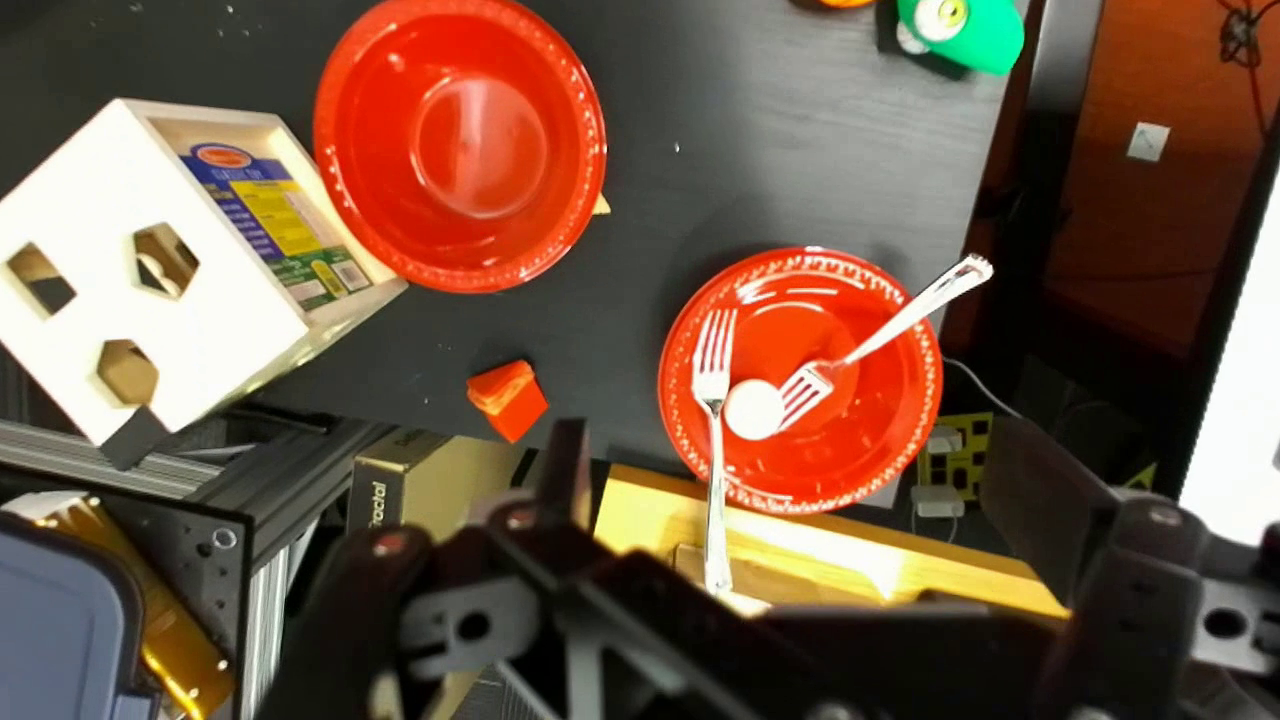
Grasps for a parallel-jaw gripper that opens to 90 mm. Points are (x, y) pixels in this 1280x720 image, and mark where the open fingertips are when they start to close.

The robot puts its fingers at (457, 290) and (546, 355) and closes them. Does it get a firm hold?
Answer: No

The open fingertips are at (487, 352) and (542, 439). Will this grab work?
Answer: Yes

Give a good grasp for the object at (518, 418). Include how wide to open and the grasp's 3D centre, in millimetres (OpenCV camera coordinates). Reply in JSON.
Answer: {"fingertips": [[461, 366], [546, 430]], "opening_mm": 73, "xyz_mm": [-98, 25, 509]}

